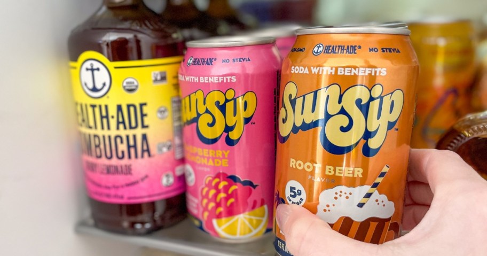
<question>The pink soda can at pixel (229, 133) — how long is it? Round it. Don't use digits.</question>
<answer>Twelve centimetres</answer>
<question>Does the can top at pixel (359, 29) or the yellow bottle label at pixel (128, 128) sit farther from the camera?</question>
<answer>The yellow bottle label</answer>
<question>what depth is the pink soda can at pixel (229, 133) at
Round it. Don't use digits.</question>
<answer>Thirty-one centimetres</answer>
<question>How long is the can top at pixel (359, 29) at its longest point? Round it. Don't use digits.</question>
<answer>Six centimetres</answer>
